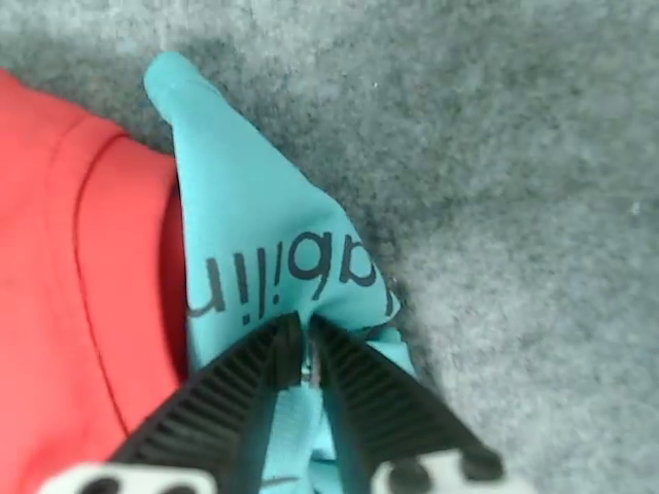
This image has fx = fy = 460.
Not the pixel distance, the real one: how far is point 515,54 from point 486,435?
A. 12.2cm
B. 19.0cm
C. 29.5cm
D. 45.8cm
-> A
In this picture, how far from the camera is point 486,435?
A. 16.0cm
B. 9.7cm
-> A
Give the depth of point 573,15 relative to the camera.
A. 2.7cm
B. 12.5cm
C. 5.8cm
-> B
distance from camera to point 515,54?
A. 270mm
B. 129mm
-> B
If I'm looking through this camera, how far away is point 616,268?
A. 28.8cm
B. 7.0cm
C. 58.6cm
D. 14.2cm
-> D
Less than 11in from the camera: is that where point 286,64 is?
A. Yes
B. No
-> A
